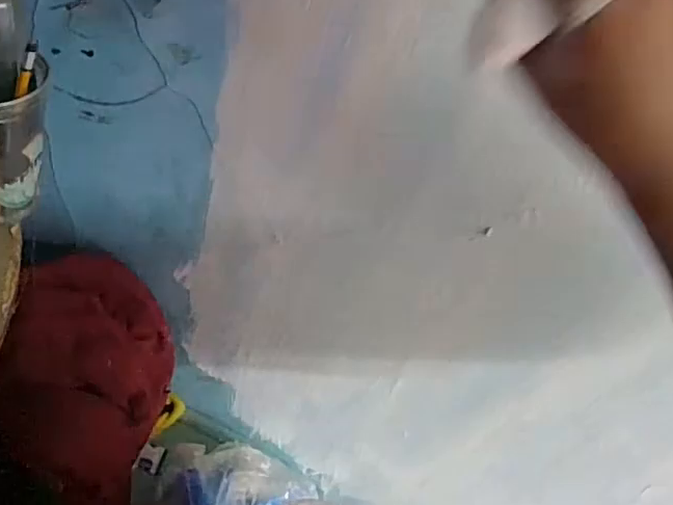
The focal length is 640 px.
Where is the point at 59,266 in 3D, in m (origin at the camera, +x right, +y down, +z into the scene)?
(-0.242, 0.008, 0.525)

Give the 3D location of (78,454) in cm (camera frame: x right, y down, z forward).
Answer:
(-22.6, 17.5, 50.9)

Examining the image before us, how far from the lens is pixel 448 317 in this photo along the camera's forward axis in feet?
1.579

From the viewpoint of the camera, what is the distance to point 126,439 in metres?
0.534

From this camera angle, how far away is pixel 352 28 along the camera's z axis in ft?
1.229

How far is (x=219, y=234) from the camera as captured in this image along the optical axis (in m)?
0.510

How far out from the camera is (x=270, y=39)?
392mm

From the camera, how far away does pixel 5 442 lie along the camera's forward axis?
1.572 feet

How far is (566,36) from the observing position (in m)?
0.206

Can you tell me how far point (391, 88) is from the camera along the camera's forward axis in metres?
0.390

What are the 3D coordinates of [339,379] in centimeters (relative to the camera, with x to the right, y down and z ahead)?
(0.3, 11.3, 56.6)

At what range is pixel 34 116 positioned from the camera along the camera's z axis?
366 mm

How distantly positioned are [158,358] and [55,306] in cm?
10.7
